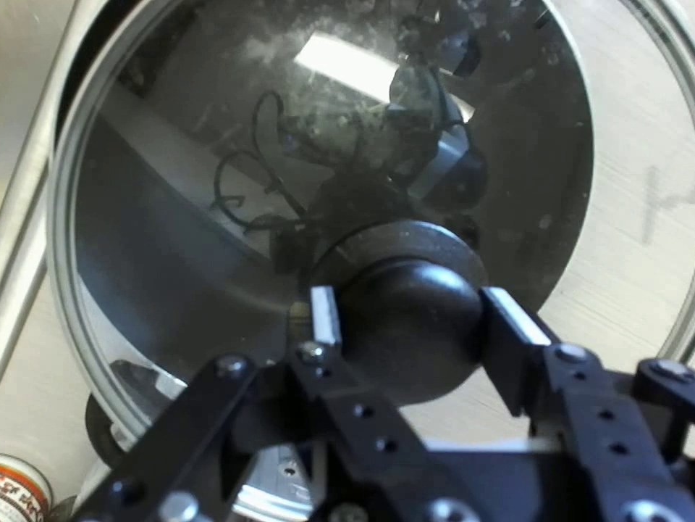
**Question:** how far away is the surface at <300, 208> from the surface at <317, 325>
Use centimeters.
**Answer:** The surface at <300, 208> lies at a distance from the surface at <317, 325> of about 7.1 cm.

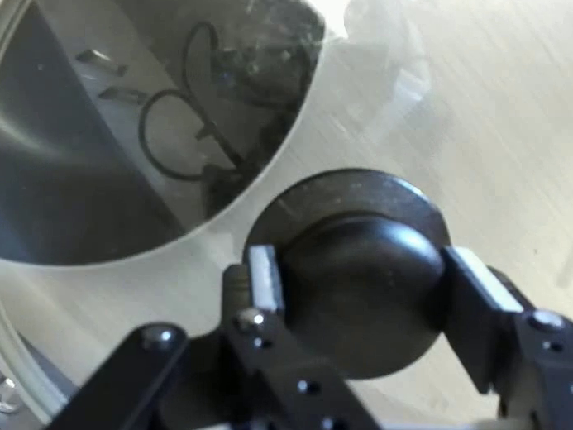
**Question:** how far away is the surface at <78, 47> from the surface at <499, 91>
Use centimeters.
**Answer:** The surface at <78, 47> lies at a distance from the surface at <499, 91> of about 24.2 cm.

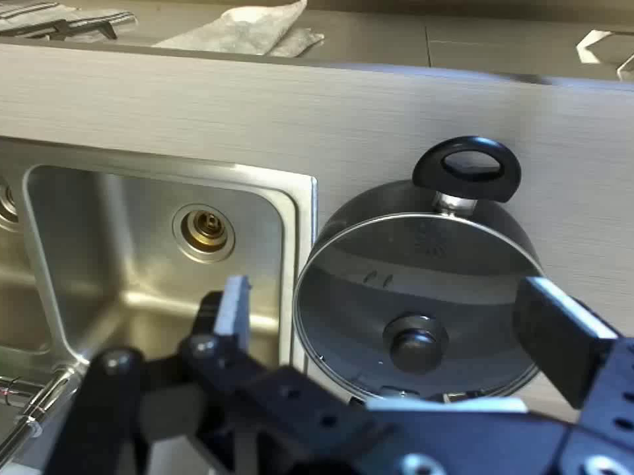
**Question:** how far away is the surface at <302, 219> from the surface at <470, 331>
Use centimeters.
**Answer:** The surface at <302, 219> lies at a distance from the surface at <470, 331> of about 22.6 cm.

